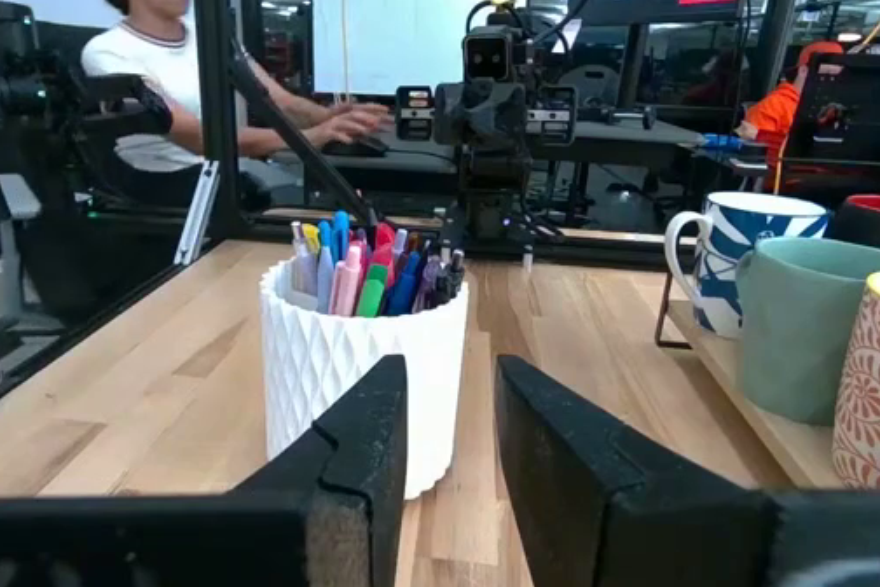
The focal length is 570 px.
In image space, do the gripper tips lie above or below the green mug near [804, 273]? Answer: In the 2D image, the gripper tips are below the green mug near [804, 273].
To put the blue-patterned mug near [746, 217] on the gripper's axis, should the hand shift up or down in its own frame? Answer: It's down.
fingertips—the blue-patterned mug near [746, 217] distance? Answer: 0.402 meters, roughly.
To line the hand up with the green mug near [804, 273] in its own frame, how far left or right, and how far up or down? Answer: Move 0.223 meters right and 0.055 meters down.
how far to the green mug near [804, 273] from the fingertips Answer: That's about 0.314 meters.
